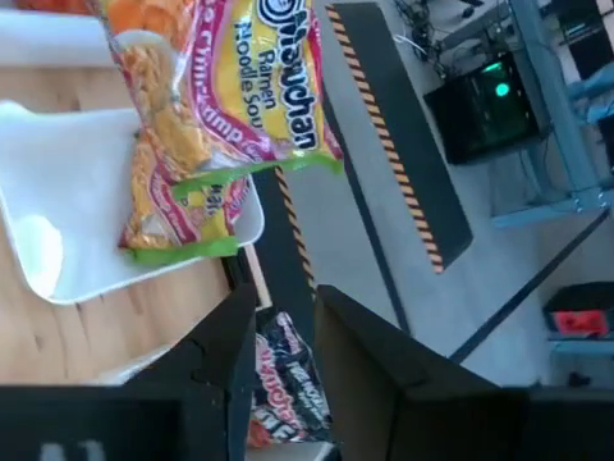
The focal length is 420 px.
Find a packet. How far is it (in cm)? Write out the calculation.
Pixel: (218, 58)
Endpoints: (134, 98), (320, 68)
Span in the image = sqrt((320 - 134)^2 + (98 - 68)^2) = 188 px
Real span ≈ 9.6 cm
Depth = focal length * real span / span in the image = 420 * 9.6 / 188 = 21.4 cm
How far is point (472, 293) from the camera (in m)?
2.258
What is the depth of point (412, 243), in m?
2.041
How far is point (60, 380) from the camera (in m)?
0.322
